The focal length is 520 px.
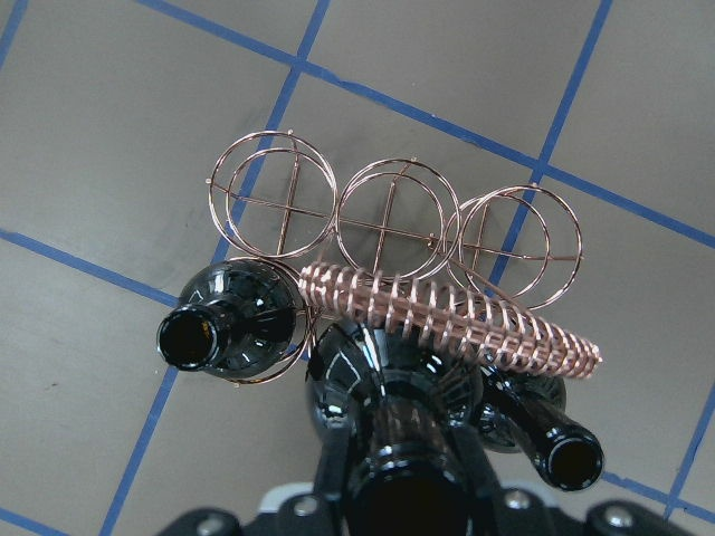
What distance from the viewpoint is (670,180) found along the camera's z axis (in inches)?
18.46

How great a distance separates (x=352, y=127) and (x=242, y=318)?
0.253 meters

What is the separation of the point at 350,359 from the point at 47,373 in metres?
0.385

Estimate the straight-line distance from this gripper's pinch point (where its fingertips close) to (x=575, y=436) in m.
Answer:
0.101

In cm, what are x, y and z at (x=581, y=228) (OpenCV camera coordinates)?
(19.7, -3.3, 46.8)

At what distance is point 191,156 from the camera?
45.7cm

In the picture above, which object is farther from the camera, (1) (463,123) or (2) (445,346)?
(1) (463,123)

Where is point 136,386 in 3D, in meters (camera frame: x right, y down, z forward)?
(-0.204, 0.110, 0.462)

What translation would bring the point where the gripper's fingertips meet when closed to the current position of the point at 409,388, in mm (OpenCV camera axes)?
(4, -19, 12)

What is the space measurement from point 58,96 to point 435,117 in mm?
333

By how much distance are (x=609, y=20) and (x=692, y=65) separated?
86mm

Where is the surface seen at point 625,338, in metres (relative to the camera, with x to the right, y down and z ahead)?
(0.239, 0.068, 0.472)

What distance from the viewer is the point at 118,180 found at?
0.456 metres

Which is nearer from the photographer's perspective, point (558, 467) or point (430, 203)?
point (558, 467)

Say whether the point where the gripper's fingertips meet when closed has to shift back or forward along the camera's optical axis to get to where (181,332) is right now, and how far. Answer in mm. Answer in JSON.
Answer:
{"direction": "forward", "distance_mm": 51}

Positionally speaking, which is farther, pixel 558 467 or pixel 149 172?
pixel 149 172

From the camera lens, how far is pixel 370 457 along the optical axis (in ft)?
0.416

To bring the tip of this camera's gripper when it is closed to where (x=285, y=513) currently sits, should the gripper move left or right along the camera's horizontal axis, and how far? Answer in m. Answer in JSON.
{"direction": "left", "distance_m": 0.028}

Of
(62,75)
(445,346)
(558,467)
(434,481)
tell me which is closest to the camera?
(434,481)

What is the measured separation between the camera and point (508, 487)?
0.118 meters

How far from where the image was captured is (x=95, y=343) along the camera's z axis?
46.0 centimetres

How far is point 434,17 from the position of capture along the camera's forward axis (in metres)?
0.459

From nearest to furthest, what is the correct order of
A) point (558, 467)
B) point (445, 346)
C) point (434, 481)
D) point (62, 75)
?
point (434, 481)
point (445, 346)
point (558, 467)
point (62, 75)

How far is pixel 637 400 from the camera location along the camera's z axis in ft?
1.556

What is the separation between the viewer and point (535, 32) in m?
0.462

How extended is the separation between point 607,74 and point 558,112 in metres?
0.057

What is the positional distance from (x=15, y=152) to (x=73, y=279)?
0.403 ft
